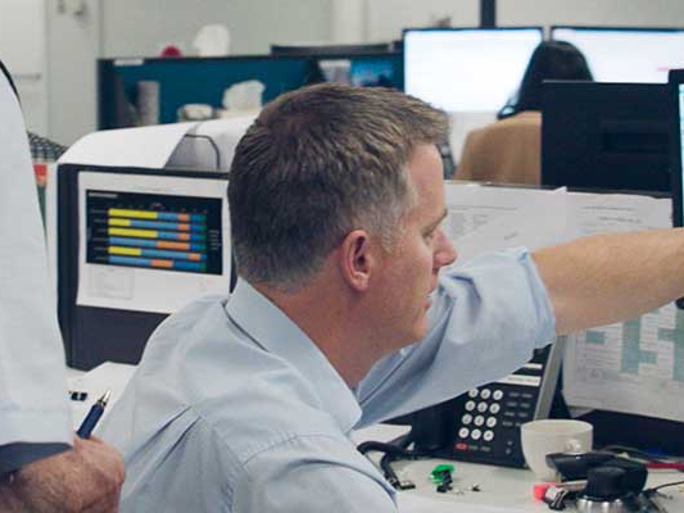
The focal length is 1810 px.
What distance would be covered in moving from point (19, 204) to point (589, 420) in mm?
1557

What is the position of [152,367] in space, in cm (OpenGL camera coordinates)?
(-17, -10, -160)

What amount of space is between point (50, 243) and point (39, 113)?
15.4 ft

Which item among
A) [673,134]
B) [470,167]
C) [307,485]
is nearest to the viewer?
[307,485]

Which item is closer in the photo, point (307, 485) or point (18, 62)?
point (307, 485)

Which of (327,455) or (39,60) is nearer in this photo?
(327,455)

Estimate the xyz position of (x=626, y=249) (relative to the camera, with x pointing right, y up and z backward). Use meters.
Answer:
(0.29, 0.01, -1.88)

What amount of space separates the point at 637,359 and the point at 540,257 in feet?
1.56

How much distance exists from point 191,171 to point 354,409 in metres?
1.13

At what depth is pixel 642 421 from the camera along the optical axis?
7.80 feet

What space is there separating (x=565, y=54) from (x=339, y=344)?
336 cm

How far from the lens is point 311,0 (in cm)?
877

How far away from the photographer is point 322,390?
5.04 ft

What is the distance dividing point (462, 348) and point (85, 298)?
3.63 ft

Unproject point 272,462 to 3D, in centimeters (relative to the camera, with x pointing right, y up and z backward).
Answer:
(-5, -16, -143)

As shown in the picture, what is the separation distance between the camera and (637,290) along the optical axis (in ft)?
6.13

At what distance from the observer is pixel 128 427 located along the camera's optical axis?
5.10 ft

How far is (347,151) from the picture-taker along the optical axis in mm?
1533

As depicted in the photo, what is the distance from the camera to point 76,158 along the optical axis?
2.75 metres

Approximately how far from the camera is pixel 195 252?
2.66m

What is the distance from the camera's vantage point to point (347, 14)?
28.6 ft

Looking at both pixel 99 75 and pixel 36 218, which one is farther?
pixel 99 75

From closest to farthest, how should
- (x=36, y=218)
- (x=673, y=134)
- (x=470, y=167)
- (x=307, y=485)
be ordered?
(x=36, y=218) < (x=307, y=485) < (x=673, y=134) < (x=470, y=167)
